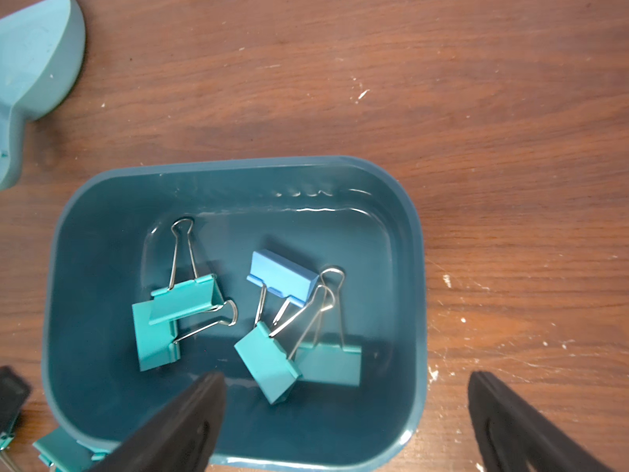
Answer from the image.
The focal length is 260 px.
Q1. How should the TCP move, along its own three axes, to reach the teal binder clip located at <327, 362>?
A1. 0.6 centimeters to the left, then 8.8 centimeters down, then 8.3 centimeters forward

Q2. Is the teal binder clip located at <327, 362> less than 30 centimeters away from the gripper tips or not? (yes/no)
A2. Yes

